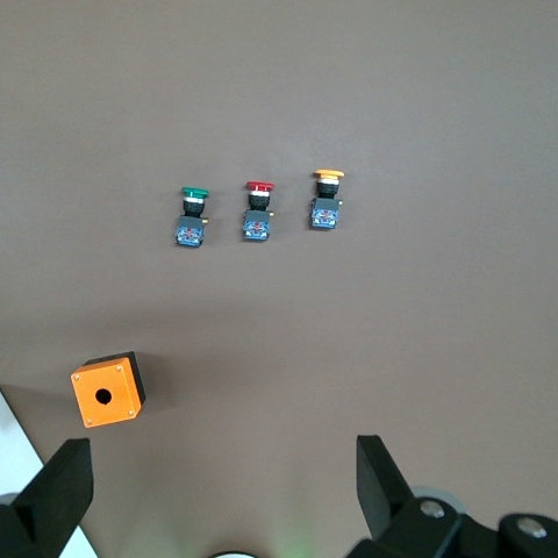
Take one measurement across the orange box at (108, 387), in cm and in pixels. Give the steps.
Physical size ~ 8.7 cm
Edges: (101, 358), (116, 420)
Apparent size = sqrt((116 - 101)**2 + (420 - 358)**2) = 64 px
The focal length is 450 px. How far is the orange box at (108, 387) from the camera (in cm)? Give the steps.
Distance from the camera = focal length * physical size / apparent size = 450 * 8.7 / 64 = 61.2 cm
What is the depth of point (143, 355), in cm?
65.8
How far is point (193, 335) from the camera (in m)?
0.66
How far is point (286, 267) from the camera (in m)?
0.64
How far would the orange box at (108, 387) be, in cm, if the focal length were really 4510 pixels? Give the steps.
Distance from the camera = focal length * physical size / apparent size = 4510 * 8.7 / 64 = 613.1 cm
